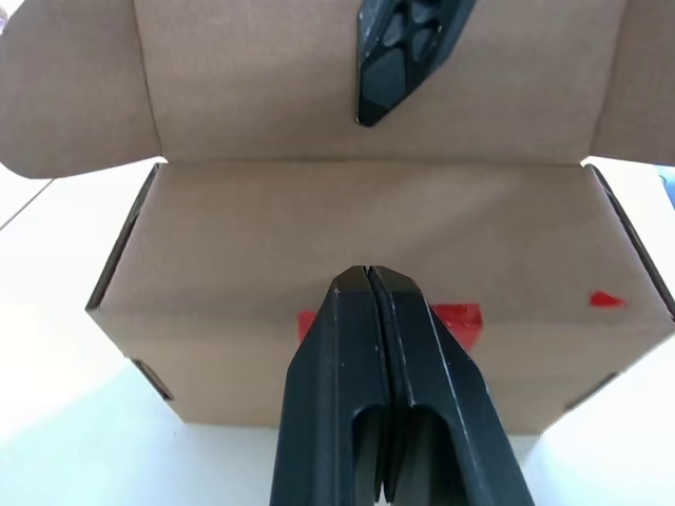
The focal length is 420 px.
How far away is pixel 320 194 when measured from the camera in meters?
0.118

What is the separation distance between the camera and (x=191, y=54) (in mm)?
121

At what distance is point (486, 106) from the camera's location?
0.409 ft

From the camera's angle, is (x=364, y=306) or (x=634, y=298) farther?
(x=634, y=298)

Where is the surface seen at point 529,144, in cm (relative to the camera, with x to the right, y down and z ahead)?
(6.0, -3.4, 12.8)

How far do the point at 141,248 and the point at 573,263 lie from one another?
11.1 centimetres

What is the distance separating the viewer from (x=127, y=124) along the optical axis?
123 millimetres

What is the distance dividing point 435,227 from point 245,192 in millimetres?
54

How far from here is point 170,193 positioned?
122mm

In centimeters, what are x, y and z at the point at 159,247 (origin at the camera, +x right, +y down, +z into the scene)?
(-4.6, -0.2, 10.8)

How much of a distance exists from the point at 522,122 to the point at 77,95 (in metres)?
0.129

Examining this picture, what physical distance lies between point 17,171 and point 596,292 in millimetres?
153

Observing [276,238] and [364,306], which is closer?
[364,306]

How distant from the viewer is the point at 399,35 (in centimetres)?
11.1

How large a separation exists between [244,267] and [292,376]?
0.046 metres

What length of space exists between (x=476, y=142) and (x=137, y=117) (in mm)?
103

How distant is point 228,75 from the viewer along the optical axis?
0.122 m

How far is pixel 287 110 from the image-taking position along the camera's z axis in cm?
12.4

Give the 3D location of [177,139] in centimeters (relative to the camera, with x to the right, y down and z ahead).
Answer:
(-5.0, -3.6, 13.1)

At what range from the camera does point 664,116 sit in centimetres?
10.9

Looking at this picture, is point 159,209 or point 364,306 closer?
point 364,306
